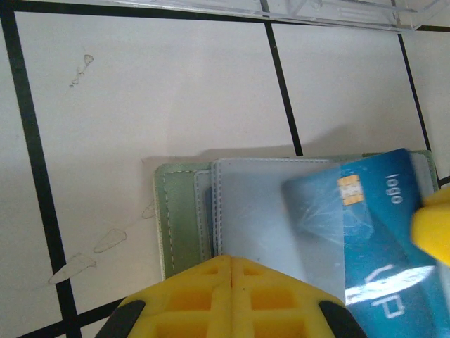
**Question:** Estimate the sideways and vertical offset of the bright blue credit card at pixel <368, 197> from the gripper's line of sight.
**Answer:** 5.5 cm right and 1.5 cm up

**Question:** How much further along its pointing direction must the tool tip go to reach the level of the bright blue credit card at pixel <368, 197>?
**Answer:** 2.3 cm

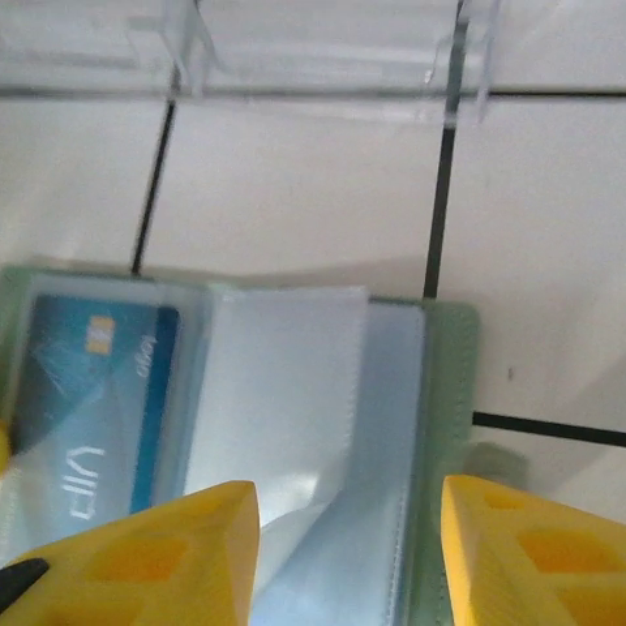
**Question:** How much further along its pointing direction must the tool tip go to reach the level of the blue credit card at pixel <89, 407>?
**Answer:** 6.0 cm

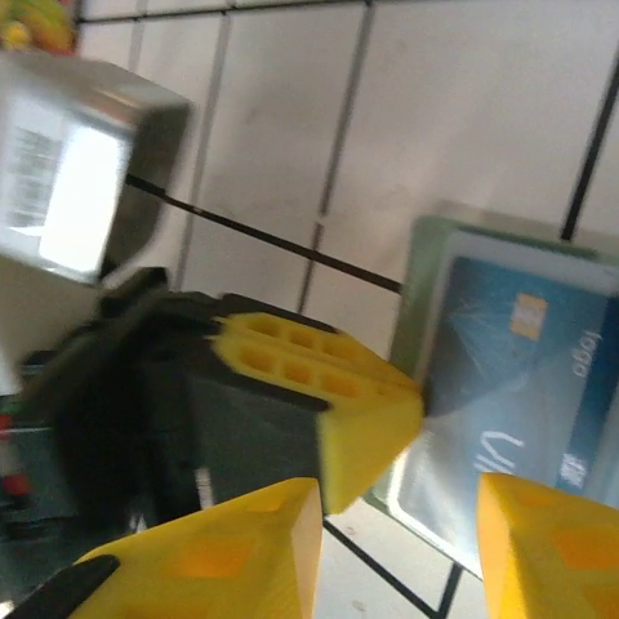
**Question:** How much further along its pointing direction must the tool tip go to reach the level of the blue credit card at pixel <530, 348>?
**Answer:** 5.2 cm

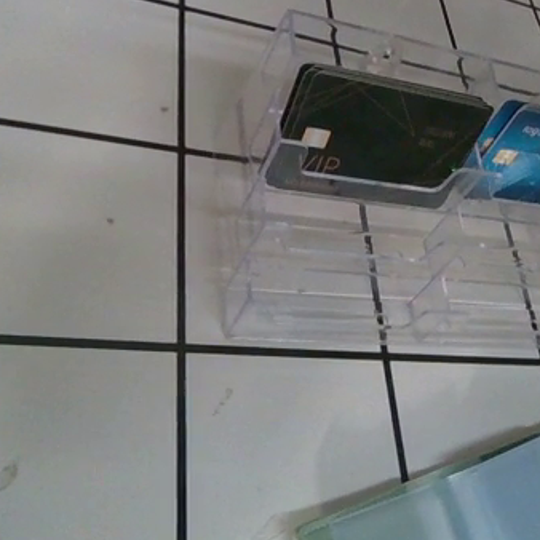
**Question:** How much further along its pointing direction must the tool tip go to reach the level of the blue credit card at pixel <526, 139>?
**Answer:** 19.6 cm

